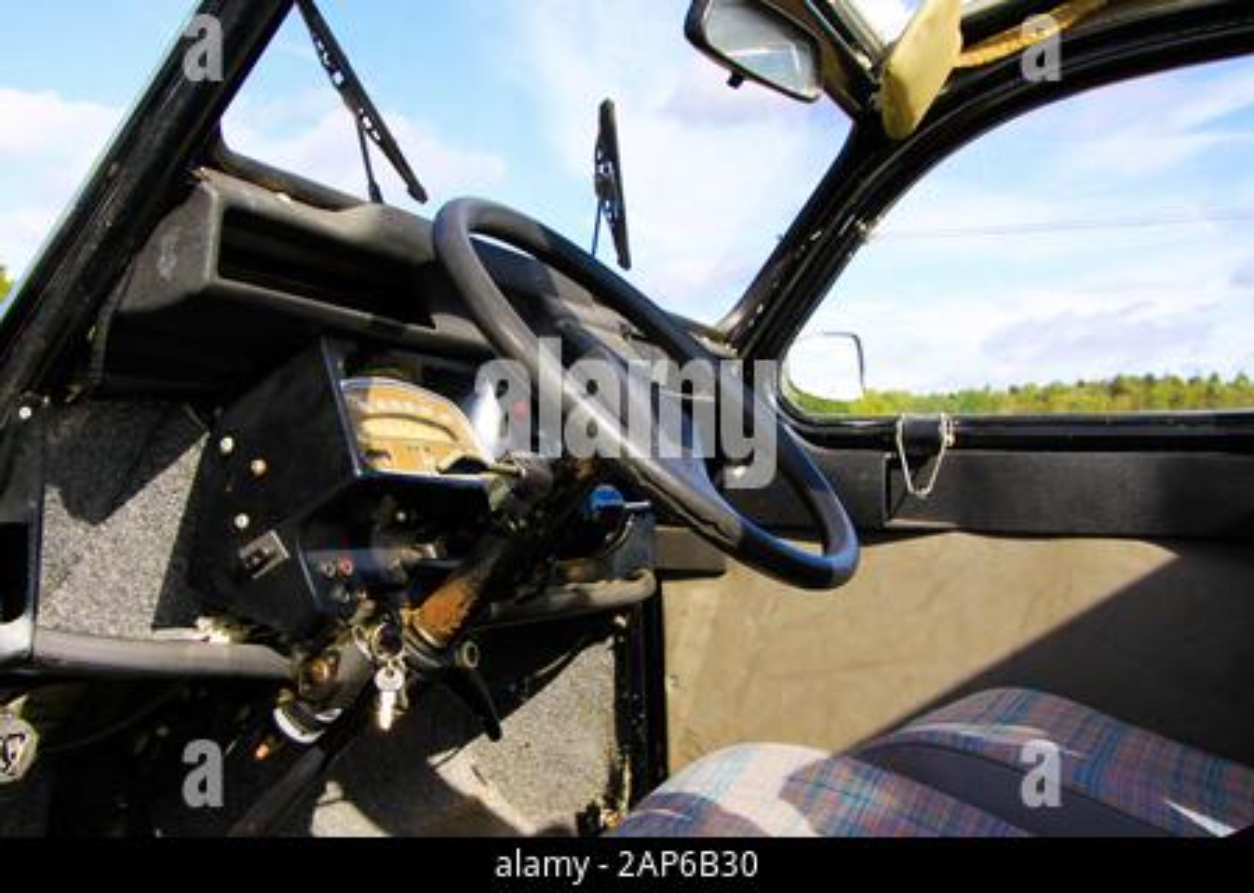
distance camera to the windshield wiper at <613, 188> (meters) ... 1.924
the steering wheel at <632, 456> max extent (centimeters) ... 42.9
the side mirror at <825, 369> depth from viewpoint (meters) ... 2.242
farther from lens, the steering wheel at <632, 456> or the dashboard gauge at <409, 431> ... dashboard gauge
